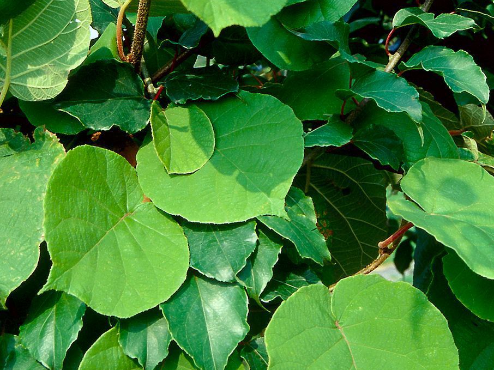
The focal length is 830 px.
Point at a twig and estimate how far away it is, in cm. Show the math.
Pixel: (384, 250)
Endpoints: (329, 290), (412, 224)
Apparent span = √((412 − 329)² + (290 − 224)²) = 106 px
Real span ≈ 7.8 cm
Depth = focal length × real span / apparent span = 830 × 7.8 / 106 = 61.1 cm
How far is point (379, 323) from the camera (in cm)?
55.9
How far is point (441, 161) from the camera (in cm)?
63.3
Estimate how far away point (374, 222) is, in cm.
74.4
